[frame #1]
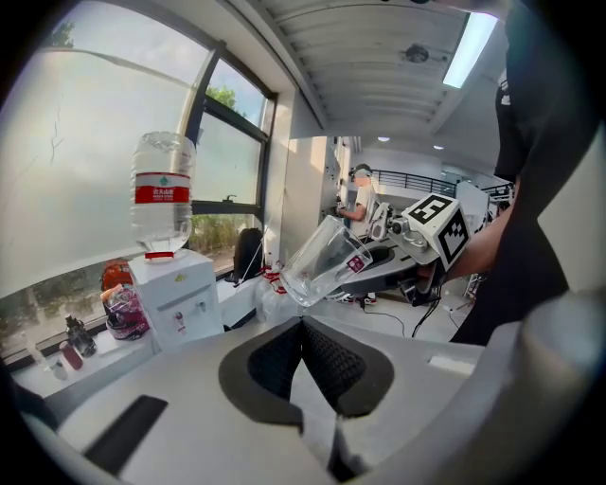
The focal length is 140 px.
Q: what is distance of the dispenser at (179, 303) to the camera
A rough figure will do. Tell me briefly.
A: 42 cm.
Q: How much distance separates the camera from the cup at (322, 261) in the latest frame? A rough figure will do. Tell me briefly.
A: Approximately 16 cm.
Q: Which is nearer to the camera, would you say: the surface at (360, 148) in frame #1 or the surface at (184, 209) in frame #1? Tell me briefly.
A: Going with the surface at (184, 209) in frame #1.
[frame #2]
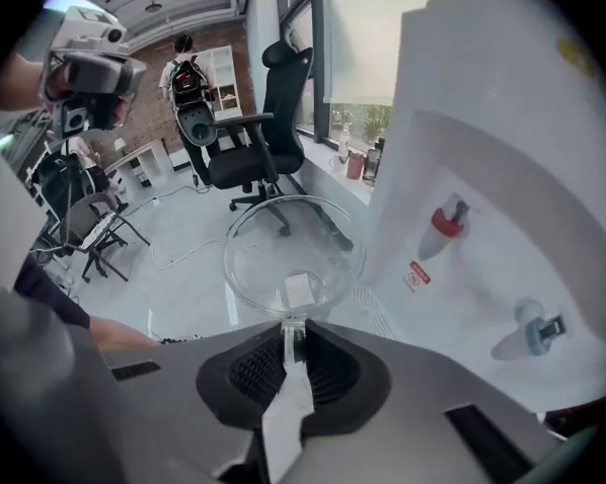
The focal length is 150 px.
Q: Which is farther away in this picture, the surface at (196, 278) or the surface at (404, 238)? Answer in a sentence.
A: The surface at (196, 278) is more distant.
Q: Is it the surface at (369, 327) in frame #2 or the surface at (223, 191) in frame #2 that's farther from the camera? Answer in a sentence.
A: That would be the surface at (223, 191) in frame #2.
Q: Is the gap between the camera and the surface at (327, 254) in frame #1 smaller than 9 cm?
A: no
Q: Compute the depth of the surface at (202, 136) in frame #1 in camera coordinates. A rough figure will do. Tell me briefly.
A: Roughly 81 cm.
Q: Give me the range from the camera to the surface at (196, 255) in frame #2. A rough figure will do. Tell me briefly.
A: 96 cm, roughly.
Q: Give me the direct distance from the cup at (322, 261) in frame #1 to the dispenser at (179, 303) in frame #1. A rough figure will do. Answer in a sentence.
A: My estimate is 59 cm.
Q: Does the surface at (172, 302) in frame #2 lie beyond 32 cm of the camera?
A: yes
